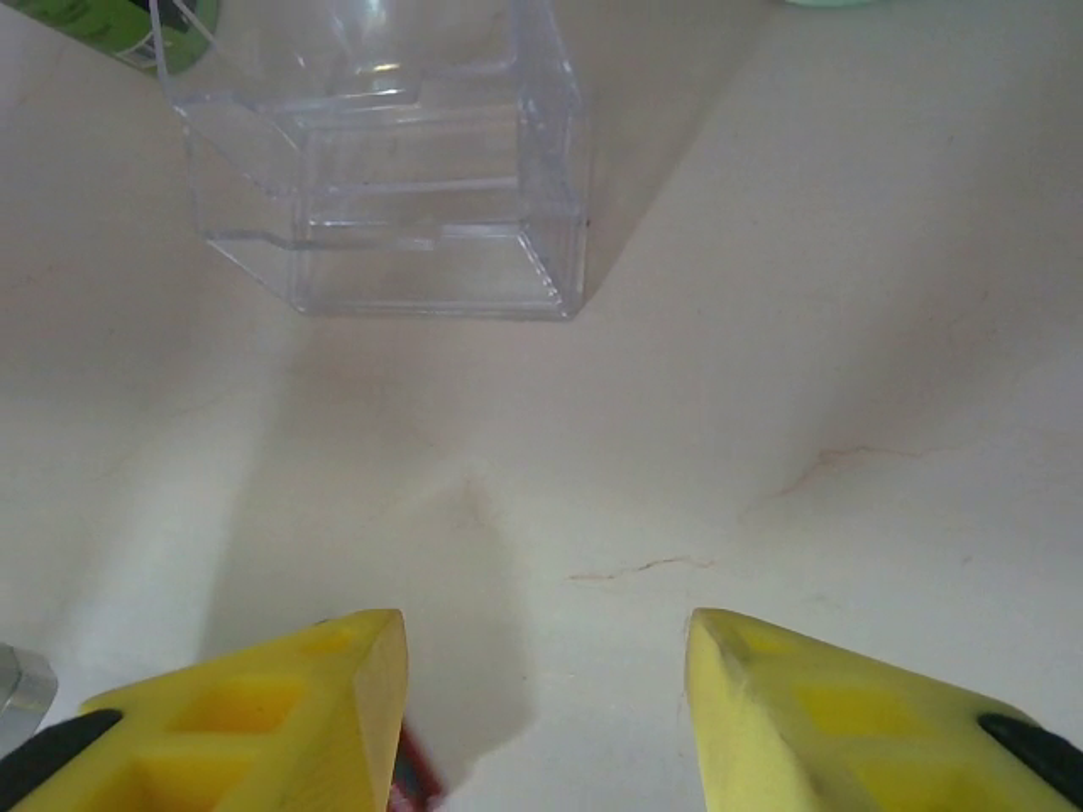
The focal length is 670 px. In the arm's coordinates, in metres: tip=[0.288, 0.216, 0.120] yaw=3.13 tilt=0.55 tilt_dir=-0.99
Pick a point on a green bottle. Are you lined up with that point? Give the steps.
Green bottle: at (119, 32)
Where the gripper would land: (661, 516)
Offset right in the picture: about -0.174 m
Offset up in the picture: about 0.152 m
Picture right, in the arm's axes = (cos(yaw), sin(yaw)) = (cos(3.13), sin(3.13)) = (-1.000, 0.012)
Picture up, in the arm's axes = (-sin(yaw), cos(yaw)) = (-0.012, -1.000)
Move = offset right * picture right + offset up * picture up = -0.174 * (-1.000, 0.012) + 0.152 * (-0.012, -1.000) = (0.172, -0.154) m
Goal = tip + move = (0.288, 0.216) + (0.172, -0.154) = (0.460, 0.062) m
Length of the move = sqrt(0.172^2 + (-0.154)^2) = 0.231 m
Lined up (within 0.02 m)? 0.231 >= 0.02, so no
